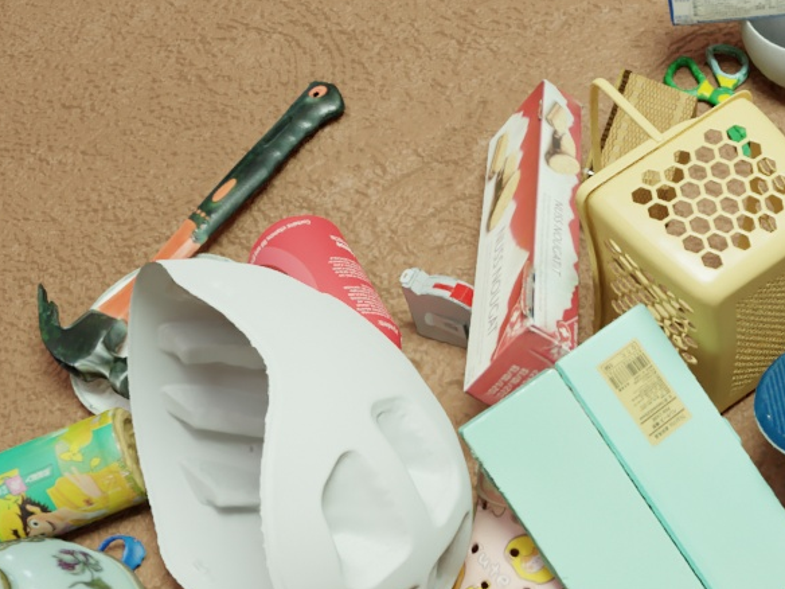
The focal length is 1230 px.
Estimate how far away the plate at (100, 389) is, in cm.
93.0
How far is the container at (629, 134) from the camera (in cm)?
90.0
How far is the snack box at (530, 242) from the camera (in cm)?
83.0
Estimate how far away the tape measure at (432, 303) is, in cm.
85.2
